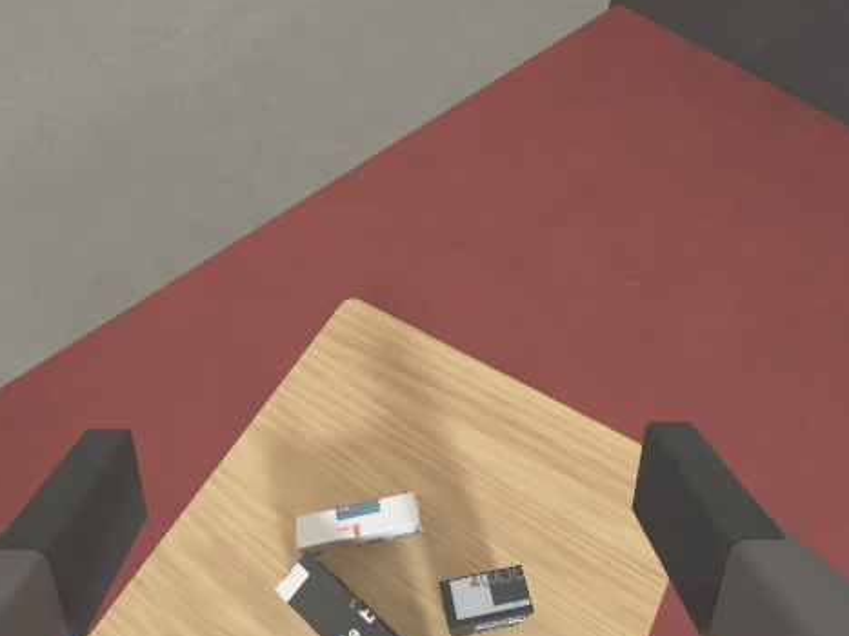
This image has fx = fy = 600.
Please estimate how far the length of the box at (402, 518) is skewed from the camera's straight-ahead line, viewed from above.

82°

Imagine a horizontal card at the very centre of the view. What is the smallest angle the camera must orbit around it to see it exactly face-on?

29°

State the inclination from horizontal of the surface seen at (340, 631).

0°

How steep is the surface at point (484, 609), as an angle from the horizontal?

0°

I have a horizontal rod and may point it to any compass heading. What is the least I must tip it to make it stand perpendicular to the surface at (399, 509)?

90°

